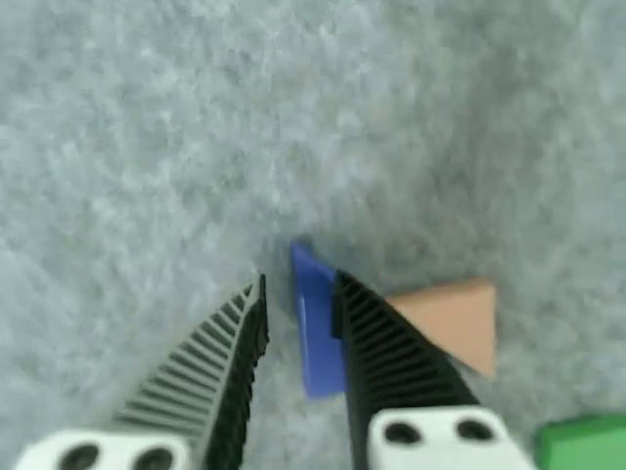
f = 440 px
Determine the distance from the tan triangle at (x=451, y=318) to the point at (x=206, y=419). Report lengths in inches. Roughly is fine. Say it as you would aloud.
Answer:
three inches
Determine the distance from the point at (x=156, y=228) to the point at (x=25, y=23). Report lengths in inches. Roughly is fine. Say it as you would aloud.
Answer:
two inches
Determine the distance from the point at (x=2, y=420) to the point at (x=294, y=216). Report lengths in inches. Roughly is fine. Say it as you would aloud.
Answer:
four inches
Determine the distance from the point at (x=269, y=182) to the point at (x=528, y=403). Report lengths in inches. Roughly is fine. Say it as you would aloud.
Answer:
five inches
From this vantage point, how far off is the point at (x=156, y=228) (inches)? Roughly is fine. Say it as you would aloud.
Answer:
five inches
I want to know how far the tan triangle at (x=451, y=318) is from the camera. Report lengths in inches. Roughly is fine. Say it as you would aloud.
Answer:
five inches
